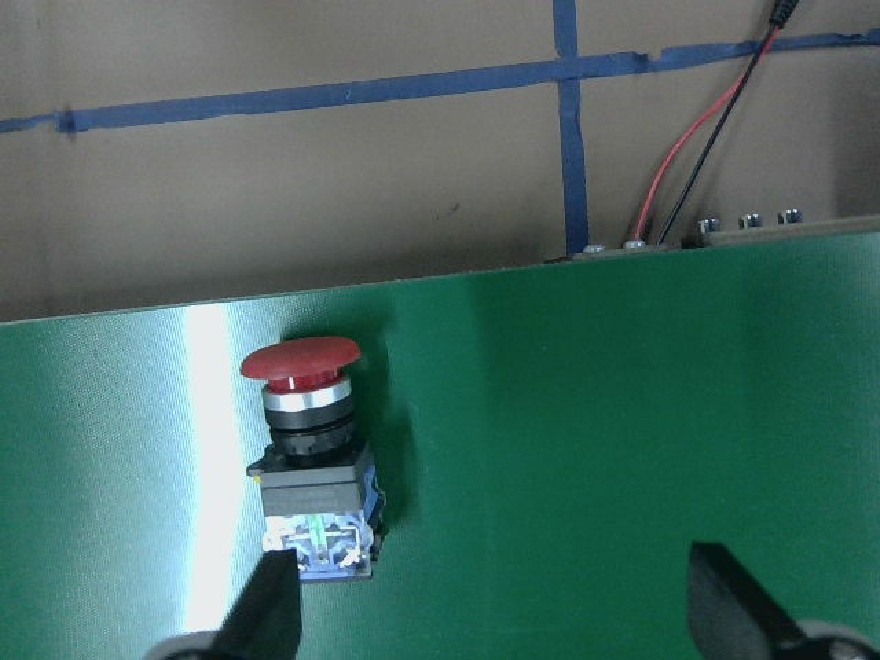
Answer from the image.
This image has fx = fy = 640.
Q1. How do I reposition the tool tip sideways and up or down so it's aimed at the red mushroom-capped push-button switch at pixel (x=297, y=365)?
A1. Left 6.0 centimeters and up 4.1 centimeters

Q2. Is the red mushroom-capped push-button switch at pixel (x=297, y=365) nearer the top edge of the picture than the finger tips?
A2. Yes

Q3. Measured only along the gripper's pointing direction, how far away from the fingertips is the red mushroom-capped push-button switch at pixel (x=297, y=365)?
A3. 5.4 centimeters

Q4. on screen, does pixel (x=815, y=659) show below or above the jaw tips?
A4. Below

